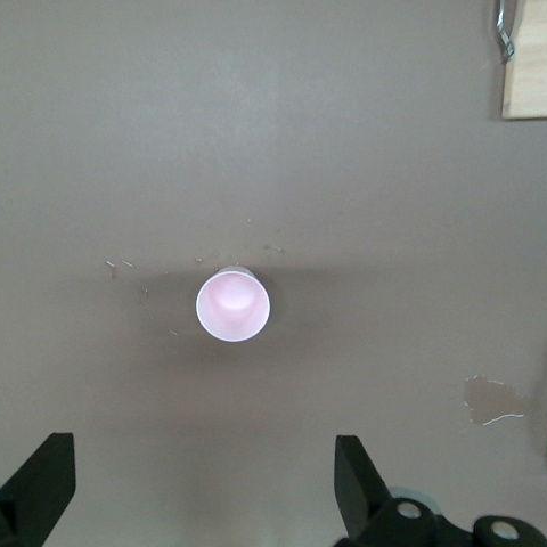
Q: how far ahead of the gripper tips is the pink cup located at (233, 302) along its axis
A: Approximately 37.1cm.
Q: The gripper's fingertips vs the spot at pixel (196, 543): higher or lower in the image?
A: Higher.
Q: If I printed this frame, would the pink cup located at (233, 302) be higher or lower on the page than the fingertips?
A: Higher.
